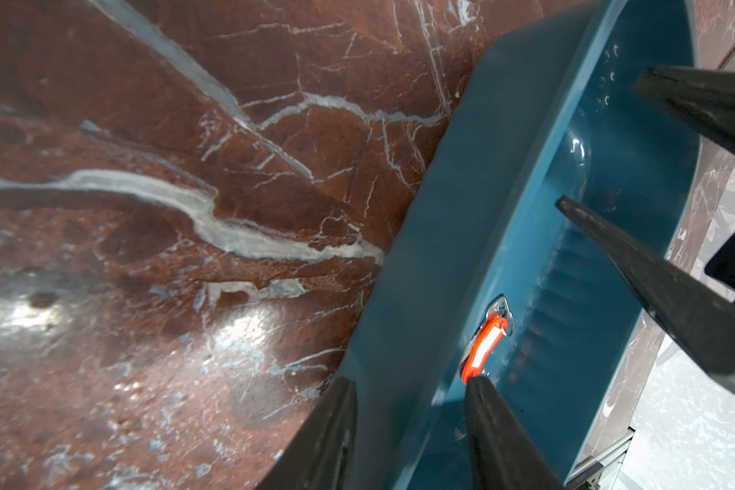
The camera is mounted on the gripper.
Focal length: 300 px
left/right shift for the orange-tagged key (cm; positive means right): 5.5
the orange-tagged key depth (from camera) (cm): 19.8
